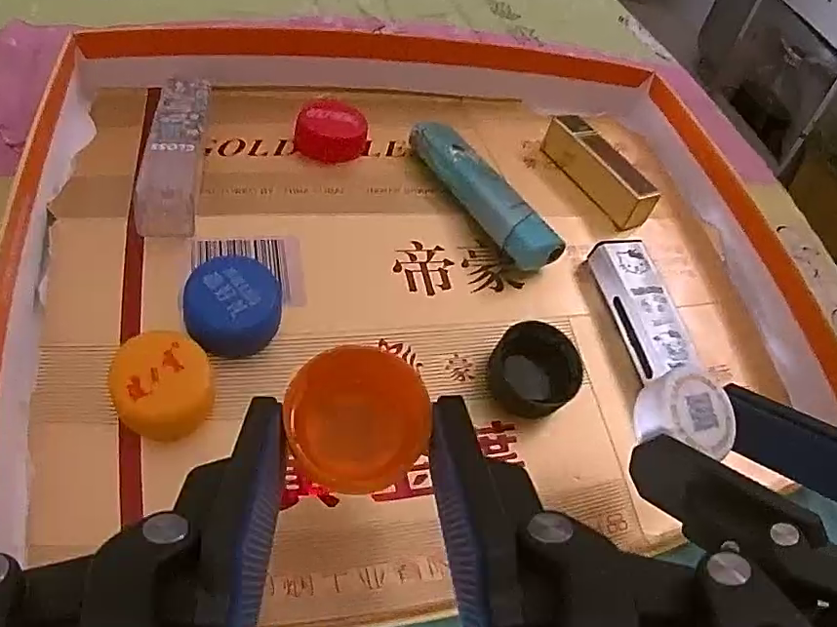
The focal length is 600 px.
If x increases rightward in the image, is the image x of the orange cap @ [358, 411] minus the image x of the blue cap @ [228, 297] positive or negative?
A: positive B: negative
A: positive

Would the NumPy slice img[:, :img.shape[1] // 2] include the part of the shallow orange-rimmed box @ [808, 354]?
A: no B: yes
A: no

If image x increased to the left instead, would the x of the orange cap @ [358, 411] minus the x of the yellow cap @ [158, 380] be negative or positive?
A: positive B: negative
B: negative

